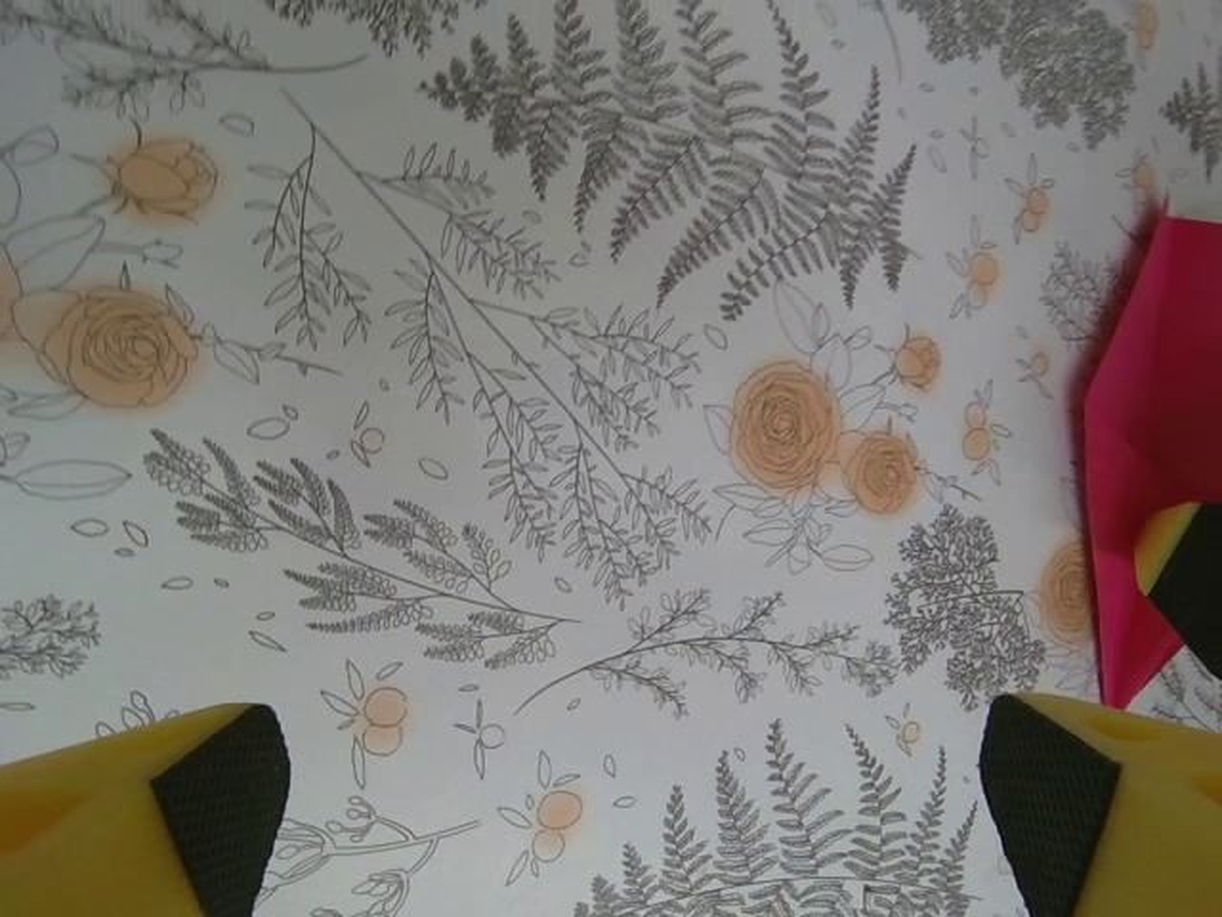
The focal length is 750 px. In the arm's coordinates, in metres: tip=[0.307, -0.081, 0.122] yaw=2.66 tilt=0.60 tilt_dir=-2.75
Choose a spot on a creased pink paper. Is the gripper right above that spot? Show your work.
Creased pink paper: pixel (1156, 386)
Spot straight below the gripper: (460, 592)
Gap right in the image ≈ 0.275 m
Gap up in the image ≈ 0.058 m
Image right, in the arm's axes = (cos(yaw), sin(yaw)) = (cos(2.66), sin(2.66)) = (-0.886, 0.463)
Image up, in the arm's axes = (-sin(yaw), cos(yaw)) = (-0.463, -0.886)
Move = gap right · image right + gap up · image up = 0.275 · (-0.886, 0.463) + 0.058 · (-0.463, -0.886) = (-0.271, 0.076) m
New position = tip + move = (0.307, -0.081) + (-0.271, 0.076) = (0.036, -0.005) m
Distance to move = √((-0.271)² + 0.076²) = 0.281 m
Lined up (within 0.02 m)? 0.281 ≥ 0.02, so no
